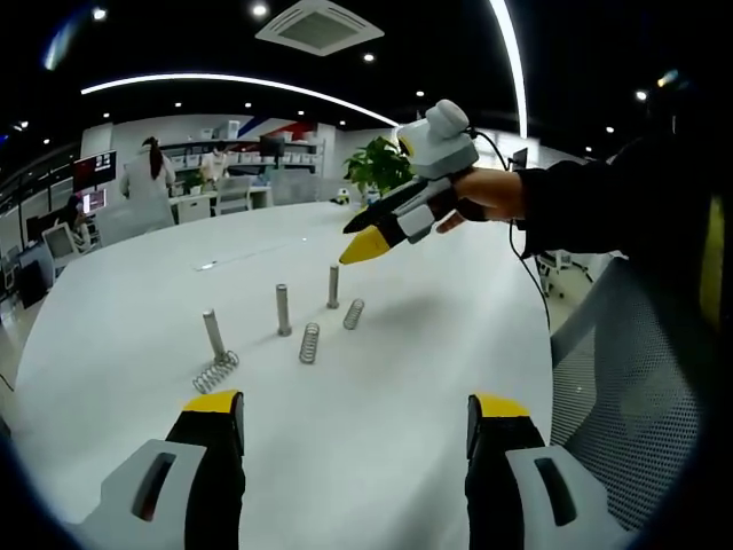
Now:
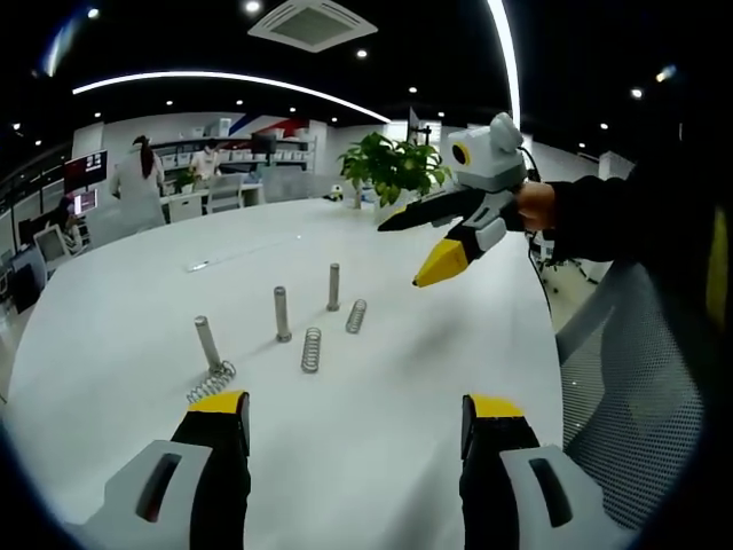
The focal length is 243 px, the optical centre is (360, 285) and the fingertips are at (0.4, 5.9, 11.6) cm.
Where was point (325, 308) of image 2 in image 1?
[325, 306]
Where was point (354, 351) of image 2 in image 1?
[351, 346]
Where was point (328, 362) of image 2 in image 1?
[326, 356]
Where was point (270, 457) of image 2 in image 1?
[270, 450]
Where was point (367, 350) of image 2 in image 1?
[364, 346]
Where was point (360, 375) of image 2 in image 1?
[354, 367]
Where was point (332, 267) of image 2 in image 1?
[332, 268]
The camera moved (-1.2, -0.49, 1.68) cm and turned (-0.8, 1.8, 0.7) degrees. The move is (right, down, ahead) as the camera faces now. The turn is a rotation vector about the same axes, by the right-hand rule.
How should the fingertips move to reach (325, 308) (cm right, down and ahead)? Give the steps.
Match in image 1: (325, 306)
Lens distortion: small
With the camera's turn undone = (325, 306) rotated by (0.8, -1.8, -0.7) degrees = (317, 303)
Shift in x = 317 − 325 = -8 px, too small to triangulate
Depth by eye ≈ 30.1 cm
Right of the camera ≈ -4.3 cm
Down from the camera ≈ 3.0 cm
Offset = (right, down, depth) − fingertips = (-4.3, 3.0, 30.1) − (0.4, 5.9, 11.6) = (-4.7, -2.9, 18.5) cm
Between the fingers? no
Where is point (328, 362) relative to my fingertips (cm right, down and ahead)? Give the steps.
Match in image 1: (326, 356)
Lens distortion: small
With the camera's turn undone = (326, 356) rotated by (0.8, -1.8, -0.7) degrees = (319, 353)
Shift in x = 319 − 328 = -9 px, too small to triangulate
Depth by eye ≈ 21.7 cm
Right of the camera ≈ -2.9 cm
Down from the camera ≈ 7.2 cm
Offset = (right, down, depth) − fingertips = (-2.9, 7.2, 21.7) − (0.4, 5.9, 11.6) = (-3.3, 1.3, 10.1) cm
Between the fingers? no
